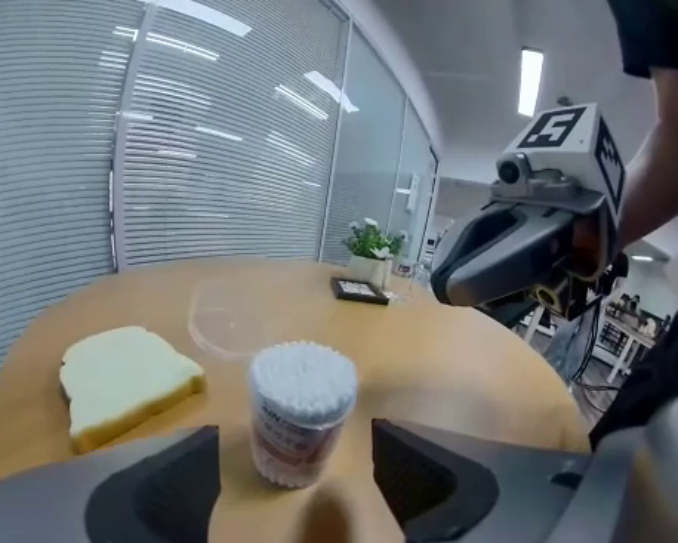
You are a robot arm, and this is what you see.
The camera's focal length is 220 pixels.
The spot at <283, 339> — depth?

26.7 centimeters.

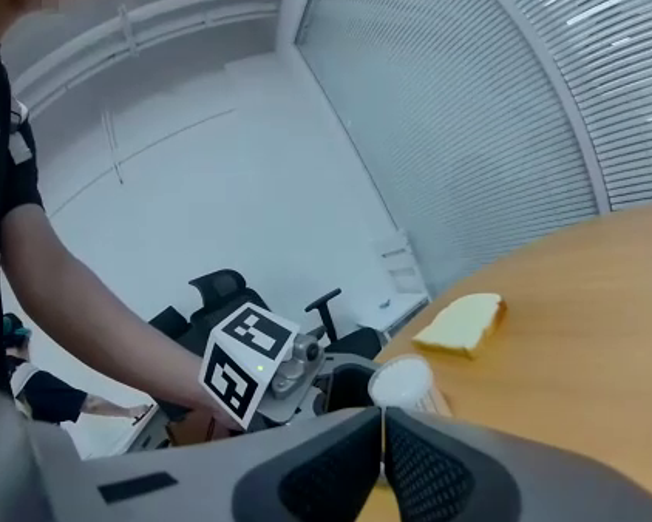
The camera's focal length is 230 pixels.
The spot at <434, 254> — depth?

122.6 centimeters.

